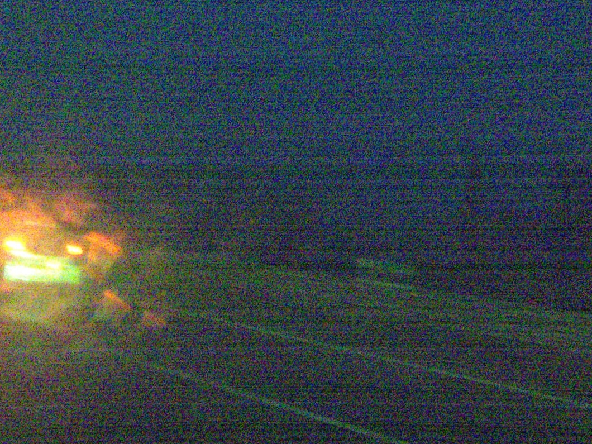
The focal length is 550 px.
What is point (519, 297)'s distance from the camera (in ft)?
44.2

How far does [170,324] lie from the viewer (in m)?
9.44

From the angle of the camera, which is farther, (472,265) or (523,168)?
(472,265)

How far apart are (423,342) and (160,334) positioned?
5660mm

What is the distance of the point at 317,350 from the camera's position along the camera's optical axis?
906 centimetres

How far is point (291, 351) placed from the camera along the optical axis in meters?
8.70

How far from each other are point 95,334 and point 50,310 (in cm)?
190

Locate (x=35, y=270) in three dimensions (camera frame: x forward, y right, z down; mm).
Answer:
(10018, -4701, 854)

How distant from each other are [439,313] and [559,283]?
4.20m

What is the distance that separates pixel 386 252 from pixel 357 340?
3032 millimetres

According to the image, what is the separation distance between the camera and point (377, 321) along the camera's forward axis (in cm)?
1284

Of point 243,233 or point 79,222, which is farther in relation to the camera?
point 243,233

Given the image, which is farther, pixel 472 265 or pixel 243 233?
pixel 243 233

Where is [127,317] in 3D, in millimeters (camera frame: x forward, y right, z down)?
(9748, -2985, 1637)

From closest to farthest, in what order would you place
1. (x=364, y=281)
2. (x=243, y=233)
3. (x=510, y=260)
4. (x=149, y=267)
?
(x=364, y=281) < (x=510, y=260) < (x=149, y=267) < (x=243, y=233)

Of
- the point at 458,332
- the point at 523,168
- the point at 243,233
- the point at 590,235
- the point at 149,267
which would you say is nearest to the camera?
the point at 523,168

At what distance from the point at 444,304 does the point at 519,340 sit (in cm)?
167

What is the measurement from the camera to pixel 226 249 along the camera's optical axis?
19.3 m

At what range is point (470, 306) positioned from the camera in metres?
11.4

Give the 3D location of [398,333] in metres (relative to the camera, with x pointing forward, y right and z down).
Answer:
(12.06, 2.27, 2.38)

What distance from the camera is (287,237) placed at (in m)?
19.4

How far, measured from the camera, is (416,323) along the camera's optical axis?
39.7 feet

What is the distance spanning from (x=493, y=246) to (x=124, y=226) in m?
14.4
